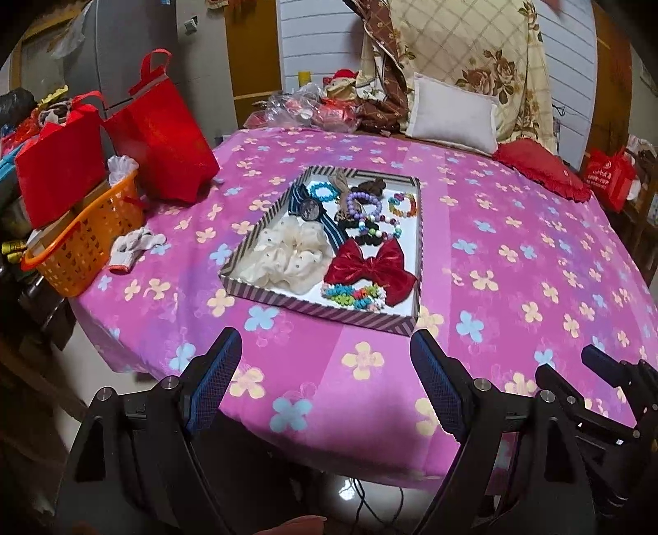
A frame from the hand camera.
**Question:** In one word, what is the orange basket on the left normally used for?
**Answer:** Storage

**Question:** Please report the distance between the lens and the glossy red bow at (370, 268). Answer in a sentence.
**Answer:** The glossy red bow at (370, 268) appears at a camera distance of 30.0 centimeters.

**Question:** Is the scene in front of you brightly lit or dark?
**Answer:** Brightly lit

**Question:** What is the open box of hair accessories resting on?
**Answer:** It is resting on a pink-purple cover with a flower pattern.

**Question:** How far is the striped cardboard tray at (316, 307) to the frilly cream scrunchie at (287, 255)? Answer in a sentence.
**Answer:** The distance separating the striped cardboard tray at (316, 307) and the frilly cream scrunchie at (287, 255) is roughly 7.7 centimeters.

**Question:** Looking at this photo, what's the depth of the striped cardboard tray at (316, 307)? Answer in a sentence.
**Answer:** The image puts the striped cardboard tray at (316, 307) at a depth of 25.7 centimeters.

